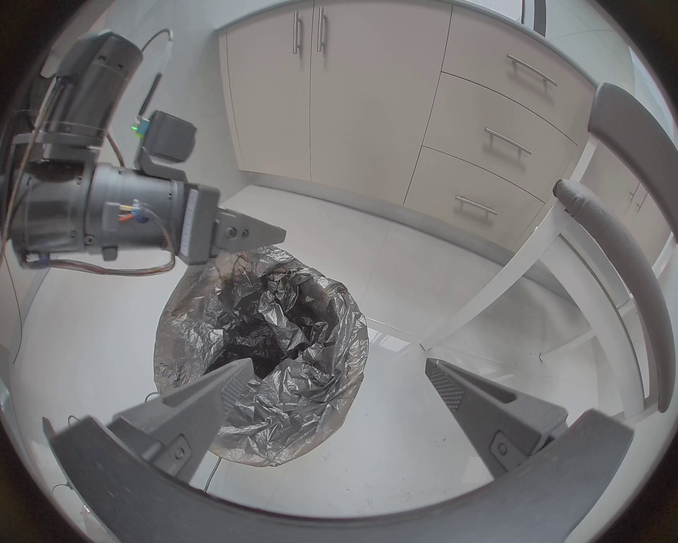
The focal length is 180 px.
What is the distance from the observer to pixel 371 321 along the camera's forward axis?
18.41 inches

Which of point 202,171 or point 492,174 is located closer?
point 492,174

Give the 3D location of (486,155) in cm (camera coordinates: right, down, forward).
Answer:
(42.1, -33.4, 37.6)

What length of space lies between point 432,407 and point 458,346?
181 millimetres

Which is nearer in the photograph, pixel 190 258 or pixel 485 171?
pixel 190 258

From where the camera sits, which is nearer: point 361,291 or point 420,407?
point 420,407

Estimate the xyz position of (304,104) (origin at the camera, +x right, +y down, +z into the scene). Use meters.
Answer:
(-0.113, -0.552, 0.465)

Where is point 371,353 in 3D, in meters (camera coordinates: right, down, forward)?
(0.079, 0.194, 0.416)

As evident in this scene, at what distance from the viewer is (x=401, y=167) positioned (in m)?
0.521

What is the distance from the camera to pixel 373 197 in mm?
644

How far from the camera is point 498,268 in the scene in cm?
63.0

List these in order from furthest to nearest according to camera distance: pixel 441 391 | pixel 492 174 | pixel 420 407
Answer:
pixel 492 174
pixel 420 407
pixel 441 391

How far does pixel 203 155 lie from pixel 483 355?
1213 mm

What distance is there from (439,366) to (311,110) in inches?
28.10

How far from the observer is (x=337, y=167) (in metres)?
0.605

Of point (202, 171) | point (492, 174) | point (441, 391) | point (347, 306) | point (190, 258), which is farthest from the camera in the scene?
point (202, 171)

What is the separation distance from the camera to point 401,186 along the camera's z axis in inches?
22.49

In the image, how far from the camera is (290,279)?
23.6cm

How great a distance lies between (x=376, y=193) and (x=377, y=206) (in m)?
0.108

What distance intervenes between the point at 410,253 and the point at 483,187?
33.1 centimetres

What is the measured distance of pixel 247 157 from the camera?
27.37 inches

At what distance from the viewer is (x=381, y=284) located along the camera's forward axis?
1.778 feet

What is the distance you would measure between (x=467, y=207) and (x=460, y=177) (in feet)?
0.362
